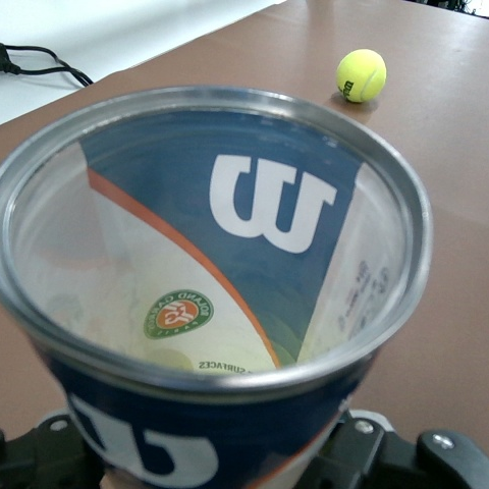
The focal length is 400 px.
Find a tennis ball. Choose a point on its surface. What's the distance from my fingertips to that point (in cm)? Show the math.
Where the fingertips would meet: pixel (220, 398), depth ~ 16.4 cm
Tennis ball: pixel (361, 70), depth ~ 52.8 cm
Ahead = object depth - fingertip depth = 52.8 - 16.4 = 36.4 cm
Right of the fingertips ~ 16.5 cm
Down from the fingertips ~ -30.2 cm
Straight-line distance = sqrt(ahead**2 + right**2 + down**2) = sqrt(36.4**2 + 16.5**2 + (-30.2)**2) = 50.1 cm
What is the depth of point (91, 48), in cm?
65.2
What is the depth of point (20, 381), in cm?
25.0
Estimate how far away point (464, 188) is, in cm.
43.0
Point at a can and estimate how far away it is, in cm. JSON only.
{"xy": [207, 254], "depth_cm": 14.1}
